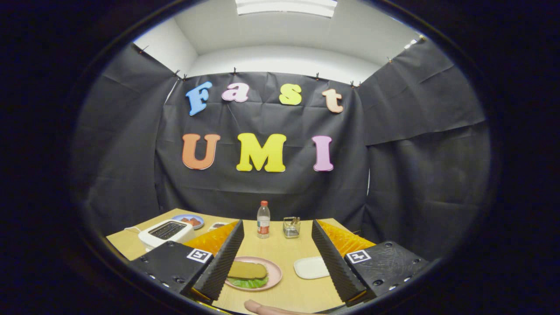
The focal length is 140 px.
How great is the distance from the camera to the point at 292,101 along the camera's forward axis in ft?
3.529

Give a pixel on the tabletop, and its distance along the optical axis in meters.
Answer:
[284,253], 0.462 meters

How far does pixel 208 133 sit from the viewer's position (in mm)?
960

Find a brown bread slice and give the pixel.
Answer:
[247, 270]

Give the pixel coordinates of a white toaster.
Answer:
(166,232)

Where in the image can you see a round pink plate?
(275, 273)

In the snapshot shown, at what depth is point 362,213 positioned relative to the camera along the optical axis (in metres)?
0.992

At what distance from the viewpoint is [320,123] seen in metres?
1.086

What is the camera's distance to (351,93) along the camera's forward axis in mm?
1132

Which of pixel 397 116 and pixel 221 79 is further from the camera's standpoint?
pixel 221 79

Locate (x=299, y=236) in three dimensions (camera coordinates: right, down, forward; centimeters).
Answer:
(7.9, 45.9, 63.7)

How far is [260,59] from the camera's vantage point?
1.099 metres

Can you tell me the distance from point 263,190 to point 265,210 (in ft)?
1.246

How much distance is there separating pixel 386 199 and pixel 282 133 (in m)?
0.988

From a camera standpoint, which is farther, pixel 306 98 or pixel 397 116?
pixel 306 98

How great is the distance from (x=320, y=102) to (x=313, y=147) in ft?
1.577

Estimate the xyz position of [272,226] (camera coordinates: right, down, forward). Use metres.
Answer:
(-0.068, 0.463, 0.762)

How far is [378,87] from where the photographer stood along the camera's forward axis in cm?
85.7

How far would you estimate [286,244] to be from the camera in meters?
0.550

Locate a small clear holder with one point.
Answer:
(291,227)

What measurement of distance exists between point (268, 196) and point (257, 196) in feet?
0.249

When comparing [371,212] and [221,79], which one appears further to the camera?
[221,79]

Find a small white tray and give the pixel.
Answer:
[310,267]
